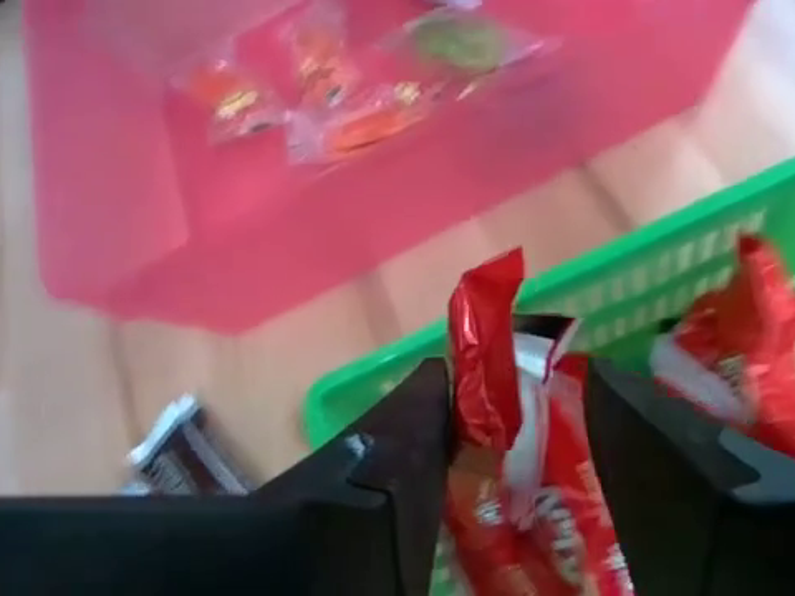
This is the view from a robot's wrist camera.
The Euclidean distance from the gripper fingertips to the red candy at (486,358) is 1.4 centimeters.
